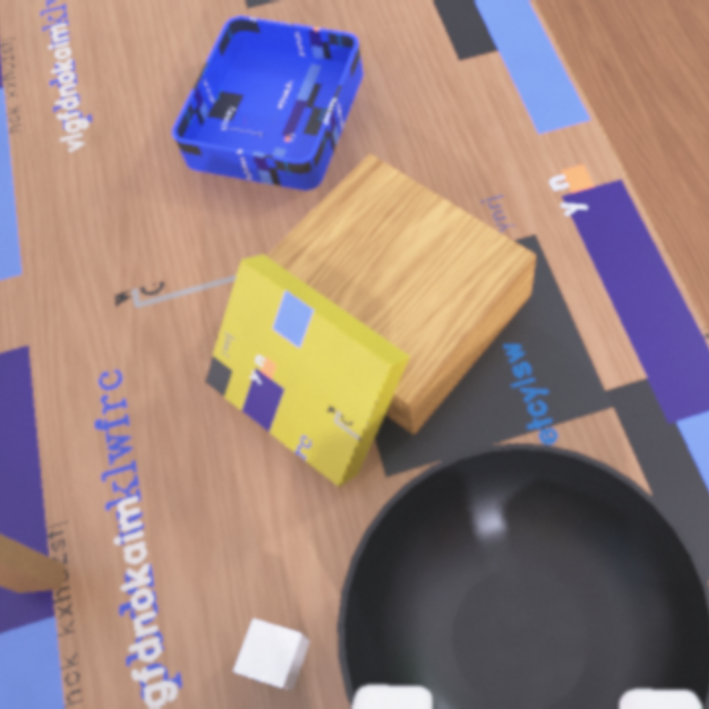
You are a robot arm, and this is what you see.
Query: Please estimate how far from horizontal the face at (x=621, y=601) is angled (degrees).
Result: 35 deg.
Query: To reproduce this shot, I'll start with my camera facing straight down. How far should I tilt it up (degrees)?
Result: 27 deg.
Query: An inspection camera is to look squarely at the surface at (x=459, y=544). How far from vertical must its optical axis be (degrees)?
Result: 36 deg.
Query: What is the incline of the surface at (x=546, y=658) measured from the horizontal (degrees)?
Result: 0 deg.
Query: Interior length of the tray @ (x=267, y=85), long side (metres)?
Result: 0.103 meters.
